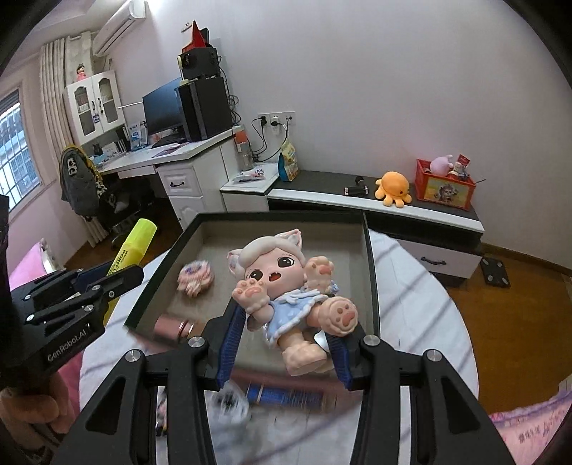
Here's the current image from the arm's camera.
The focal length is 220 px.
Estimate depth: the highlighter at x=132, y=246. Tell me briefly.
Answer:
That's 157 millimetres.
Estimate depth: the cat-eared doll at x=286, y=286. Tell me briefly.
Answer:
That's 103 millimetres.
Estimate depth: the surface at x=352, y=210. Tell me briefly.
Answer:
That's 992 millimetres.
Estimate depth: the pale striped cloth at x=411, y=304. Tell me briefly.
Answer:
That's 241 millimetres.
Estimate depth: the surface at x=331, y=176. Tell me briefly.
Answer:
That's 1247 millimetres.
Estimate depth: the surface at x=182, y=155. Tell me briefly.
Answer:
That's 957 millimetres.
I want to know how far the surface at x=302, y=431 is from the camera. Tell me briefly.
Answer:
About 154 millimetres from the camera.
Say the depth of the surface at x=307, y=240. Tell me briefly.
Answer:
About 349 millimetres from the camera.
